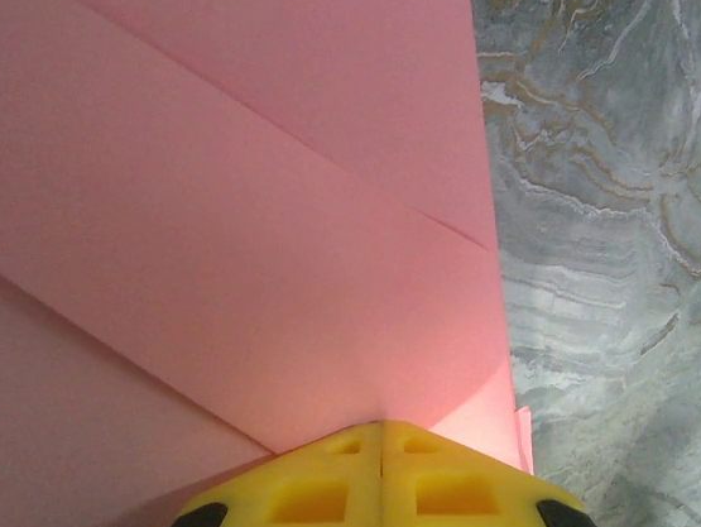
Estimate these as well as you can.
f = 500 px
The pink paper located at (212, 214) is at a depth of 6.6 centimetres.
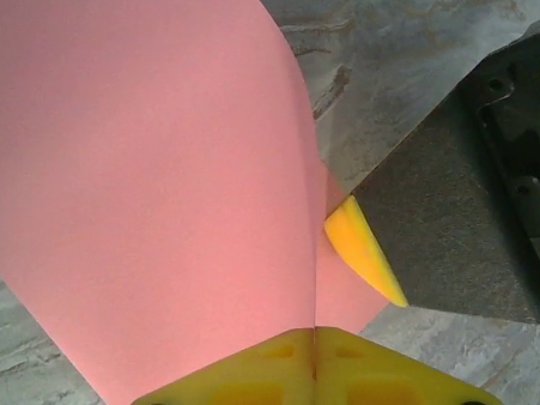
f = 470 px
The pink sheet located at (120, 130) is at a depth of 14.3 centimetres.
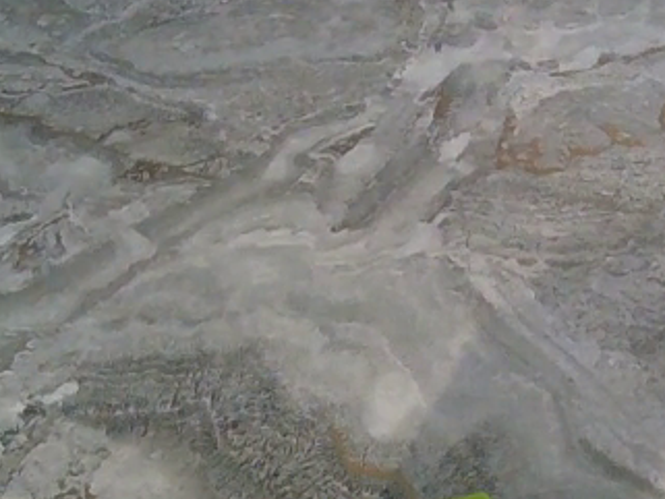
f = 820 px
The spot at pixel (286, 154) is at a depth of 22.5 centimetres.
